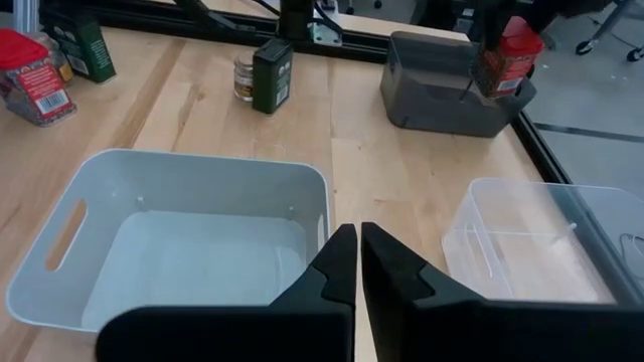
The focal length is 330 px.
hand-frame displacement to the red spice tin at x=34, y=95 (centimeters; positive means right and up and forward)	(-31.9, +2.3, +25.6)
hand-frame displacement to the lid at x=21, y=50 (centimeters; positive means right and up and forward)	(-31.7, +6.6, +25.5)
